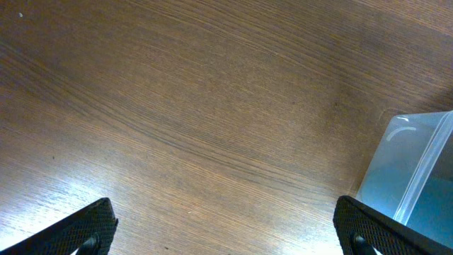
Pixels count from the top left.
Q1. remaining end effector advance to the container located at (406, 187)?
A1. 93 mm

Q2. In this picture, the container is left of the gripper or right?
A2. Right

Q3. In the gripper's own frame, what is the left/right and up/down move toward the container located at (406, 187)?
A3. 165 mm right; 68 mm down

